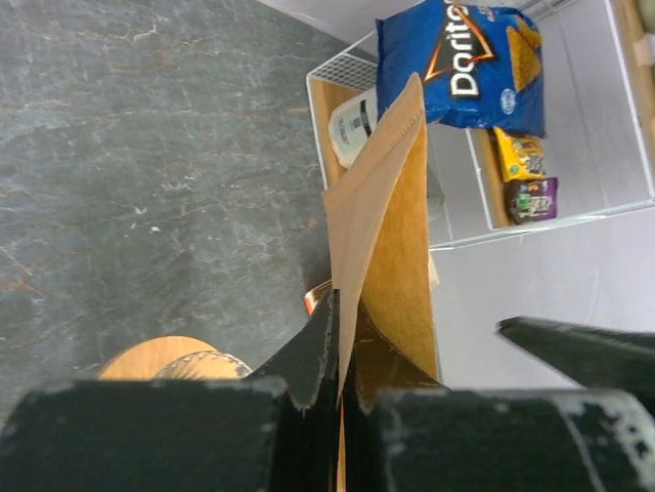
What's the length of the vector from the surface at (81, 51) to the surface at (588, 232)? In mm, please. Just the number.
701
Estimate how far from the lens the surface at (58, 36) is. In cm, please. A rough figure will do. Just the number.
46
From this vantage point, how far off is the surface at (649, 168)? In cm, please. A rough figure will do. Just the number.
39
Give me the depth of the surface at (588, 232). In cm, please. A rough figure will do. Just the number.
65
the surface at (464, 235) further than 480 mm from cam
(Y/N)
Y
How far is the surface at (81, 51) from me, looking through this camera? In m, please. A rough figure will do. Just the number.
0.47
